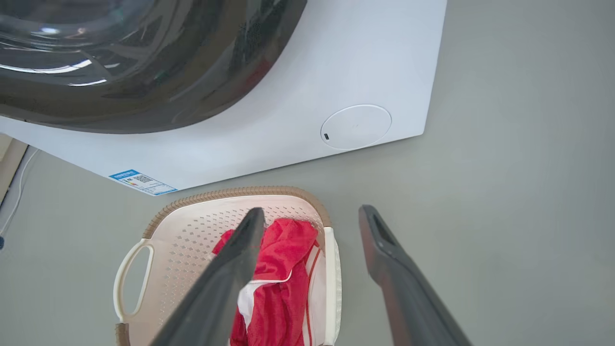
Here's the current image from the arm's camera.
* **measured depth of the surface at (172, 219) (cm):** 38.5
* **the surface at (292, 291)-to-surface at (200, 212) depth gap (cm):** 8.0
* **sensor-to-surface at (212, 231) distance (cm):** 42.9
